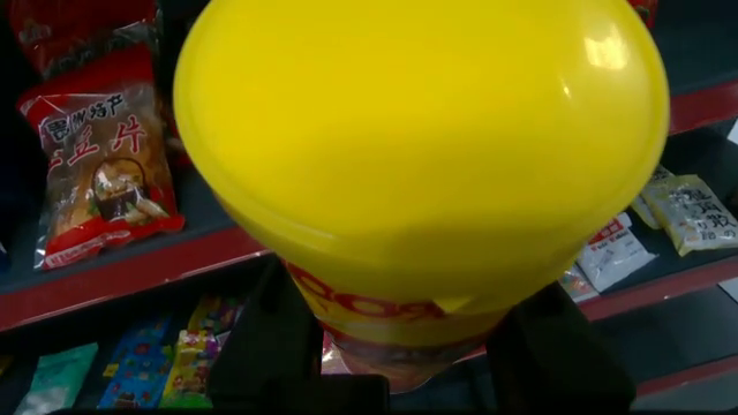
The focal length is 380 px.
Looking at point <83, 133> and point <586, 264>, the one further back is point <586, 264>.
The distance from the camera to point <162, 360> is 76 centimetres.
The depth of point <482, 395> exceeds that of point <190, 202> by 51 centimetres.
The camera is separated from point <125, 254> by 40 centimetres.
The estimated depth of point <209, 216> from the camera is 42 centimetres.
